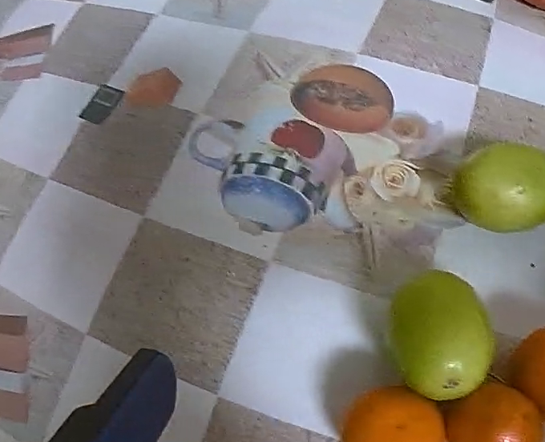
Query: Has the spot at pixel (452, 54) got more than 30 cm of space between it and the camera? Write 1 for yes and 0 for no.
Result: 0
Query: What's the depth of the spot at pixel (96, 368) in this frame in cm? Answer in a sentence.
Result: Along the camera's viewing axis, the spot at pixel (96, 368) is 19.8 cm out.
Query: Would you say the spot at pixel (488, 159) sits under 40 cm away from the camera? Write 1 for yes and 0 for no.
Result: 1
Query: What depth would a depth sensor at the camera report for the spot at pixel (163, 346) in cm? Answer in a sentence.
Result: The distance between the lens and the spot at pixel (163, 346) is 20.0 cm.
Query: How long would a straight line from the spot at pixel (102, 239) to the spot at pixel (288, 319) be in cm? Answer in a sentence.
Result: The vector from the spot at pixel (102, 239) to the spot at pixel (288, 319) has a length of 9.7 cm.
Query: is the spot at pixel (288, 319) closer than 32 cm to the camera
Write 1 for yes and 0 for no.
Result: 1
